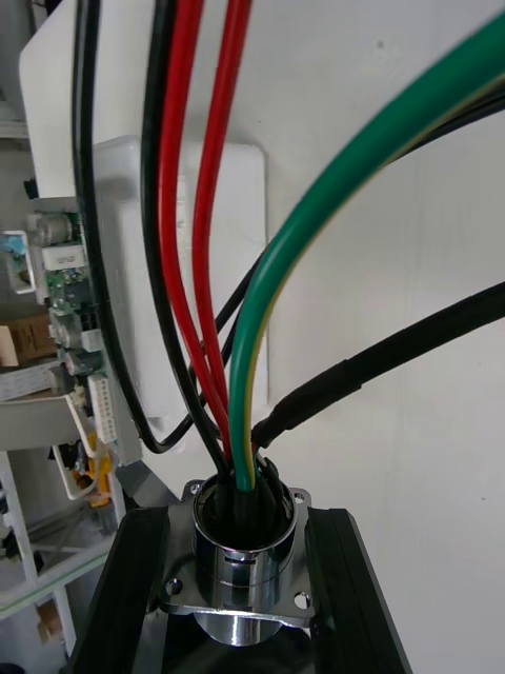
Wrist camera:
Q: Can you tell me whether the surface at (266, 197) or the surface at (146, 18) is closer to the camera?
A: surface at (266, 197)
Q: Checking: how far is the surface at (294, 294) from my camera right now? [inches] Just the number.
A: 13.1
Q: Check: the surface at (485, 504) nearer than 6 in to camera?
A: no
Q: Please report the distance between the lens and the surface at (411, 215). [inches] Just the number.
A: 9.6
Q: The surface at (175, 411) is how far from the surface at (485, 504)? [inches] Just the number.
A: 8.8
